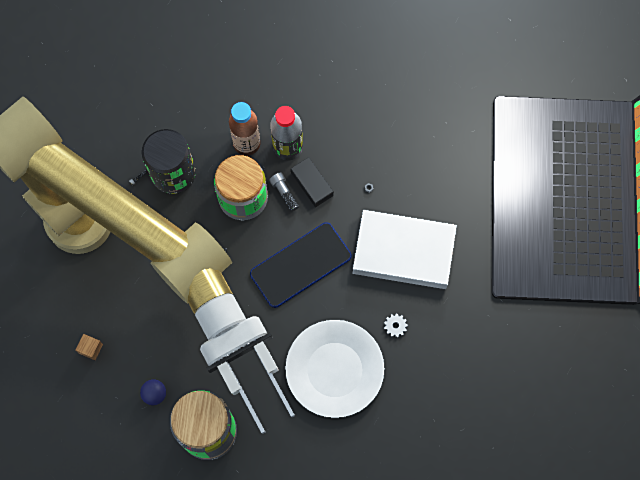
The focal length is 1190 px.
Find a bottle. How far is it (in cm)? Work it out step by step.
Pixel: (244, 129)
Edges: (230, 131), (257, 126)
Span in pixels = √((257 − 230)² + (131 − 126)²) = 27 px
Physical span ≈ 4.4 cm
Depth = focal length × physical span / span in pixels = 1190 × 4.4 / 27 = 193.9 cm
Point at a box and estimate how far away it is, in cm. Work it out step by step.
Pixel: (404, 249)
Edges: (358, 241), (451, 257)
Span in pixels = √((451 − 358)² + (257 − 241)²) = 94 px
Physical span ≈ 14.9 cm
Depth = focal length × physical span / span in pixels = 1190 × 14.9 / 94 = 188.6 cm
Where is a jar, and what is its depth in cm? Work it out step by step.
Pixel: (203, 425)
Edges: (182, 446), (225, 403)
Span in pixels = √((225 − 182)² + (446 − 403)²) = 61 px
Physical span ≈ 8.6 cm
Depth = focal length × physical span / span in pixels = 1190 × 8.6 / 61 = 167.8 cm
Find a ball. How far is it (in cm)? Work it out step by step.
Pixel: (153, 392)
Edges: (140, 392), (165, 392)
Span in pixels = 165 − 140 = 25 px
Physical span ≈ 3.8 cm
Depth = focal length × physical span / span in pixels = 1190 × 3.8 / 25 = 180.9 cm
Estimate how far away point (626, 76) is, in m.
2.02
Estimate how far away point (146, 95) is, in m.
2.01
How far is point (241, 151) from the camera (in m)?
1.97
